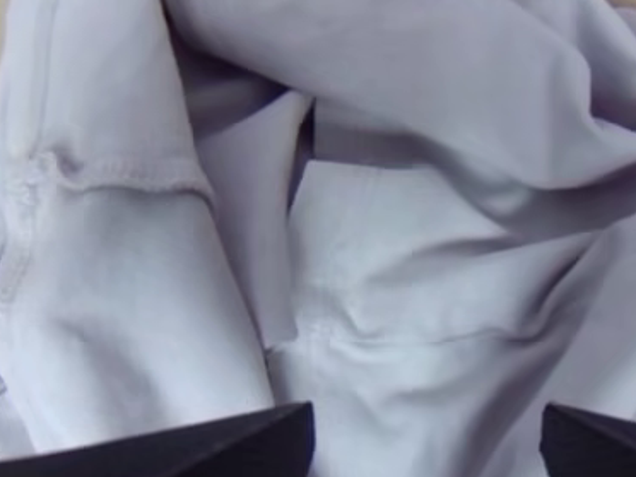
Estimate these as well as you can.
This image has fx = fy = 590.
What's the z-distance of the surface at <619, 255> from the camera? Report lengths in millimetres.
140 millimetres.

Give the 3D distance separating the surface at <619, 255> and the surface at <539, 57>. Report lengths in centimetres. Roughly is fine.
6 centimetres.

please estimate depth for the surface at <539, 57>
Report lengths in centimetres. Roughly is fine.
15 centimetres.

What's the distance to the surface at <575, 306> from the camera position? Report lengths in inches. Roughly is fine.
6 inches.

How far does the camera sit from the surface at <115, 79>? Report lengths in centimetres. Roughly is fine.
14 centimetres.

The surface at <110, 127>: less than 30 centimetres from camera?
Yes.

